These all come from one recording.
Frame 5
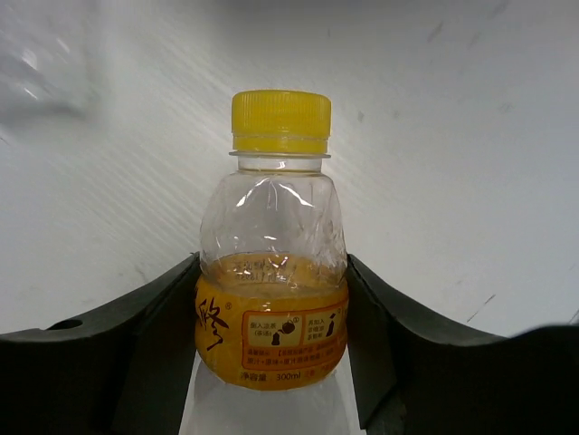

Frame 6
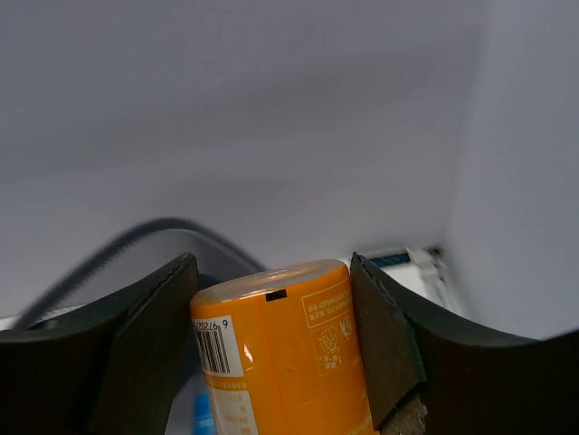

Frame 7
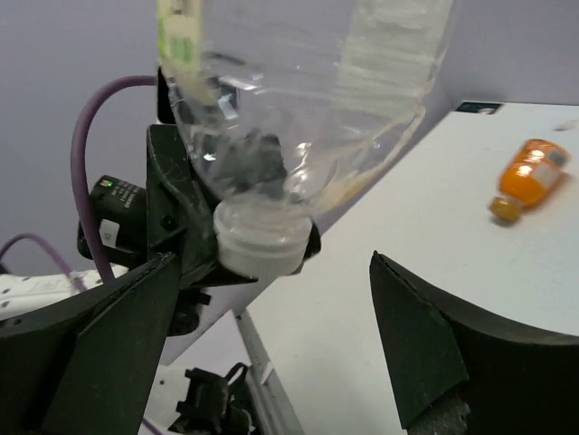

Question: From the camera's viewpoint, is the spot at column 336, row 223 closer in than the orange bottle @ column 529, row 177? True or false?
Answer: false

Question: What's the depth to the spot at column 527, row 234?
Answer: 505 millimeters

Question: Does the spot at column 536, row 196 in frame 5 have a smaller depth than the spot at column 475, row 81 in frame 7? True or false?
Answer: true

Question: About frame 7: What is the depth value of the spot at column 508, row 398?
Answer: 59 millimeters

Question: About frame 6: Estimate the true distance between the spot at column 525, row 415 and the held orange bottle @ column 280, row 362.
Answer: 69 millimeters

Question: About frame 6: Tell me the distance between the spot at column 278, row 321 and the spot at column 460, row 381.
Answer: 58 millimeters

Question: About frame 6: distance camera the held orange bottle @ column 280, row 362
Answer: 104 millimeters

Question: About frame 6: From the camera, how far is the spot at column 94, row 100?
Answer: 410 millimeters

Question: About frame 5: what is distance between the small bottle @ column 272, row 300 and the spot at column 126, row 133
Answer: 153 millimeters

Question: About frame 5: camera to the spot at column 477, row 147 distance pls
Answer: 216 millimeters

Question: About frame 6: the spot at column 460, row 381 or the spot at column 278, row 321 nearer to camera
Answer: the spot at column 460, row 381

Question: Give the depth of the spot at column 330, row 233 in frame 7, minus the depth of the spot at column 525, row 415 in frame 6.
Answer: 759 millimeters

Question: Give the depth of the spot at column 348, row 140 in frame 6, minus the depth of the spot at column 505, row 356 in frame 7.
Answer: 426 millimeters

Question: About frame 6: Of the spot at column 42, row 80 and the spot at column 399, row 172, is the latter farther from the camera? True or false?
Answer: true

